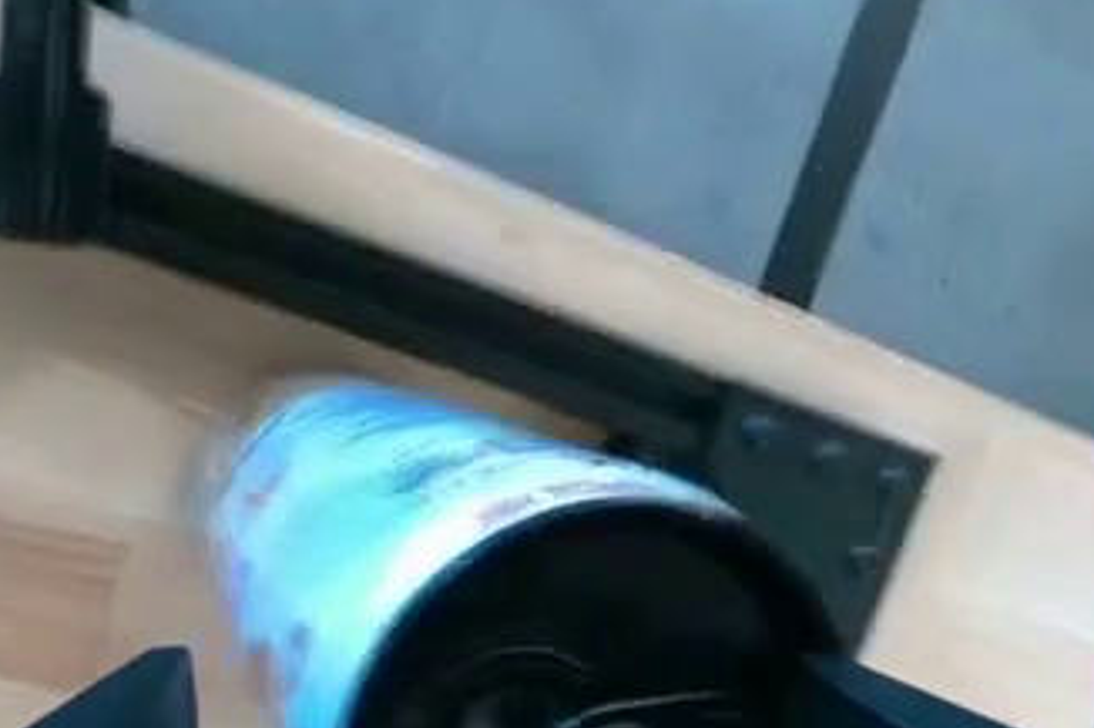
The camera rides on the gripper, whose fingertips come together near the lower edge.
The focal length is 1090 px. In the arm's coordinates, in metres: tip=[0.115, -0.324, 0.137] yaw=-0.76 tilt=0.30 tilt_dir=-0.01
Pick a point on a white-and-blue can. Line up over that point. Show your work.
White-and-blue can: at (531, 692)
Where the gripper would land: (515, 691)
Error right in the picture ≈ 0.002 m
Error up in the picture ≈ -0.001 m
Picture right, in the arm's axes = (cos(yaw), sin(yaw)) = (cos(-0.76), sin(-0.76)) = (0.725, -0.689)
Picture up, in the arm's axes = (-sin(yaw), cos(yaw)) = (0.689, 0.725)
Move = error right × picture right + error up × picture up = 0.002 × (0.725, -0.689) + (-0.001) × (0.689, 0.725) = (0.001, -0.002) m
Goal = tip + move = (0.115, -0.324) + (0.001, -0.002) = (0.116, -0.326) m
Distance to move = √(0.001² + (-0.002)²) = 0.002 m
Lined up already (within 0.02 m)? 0.002 < 0.02, so yes
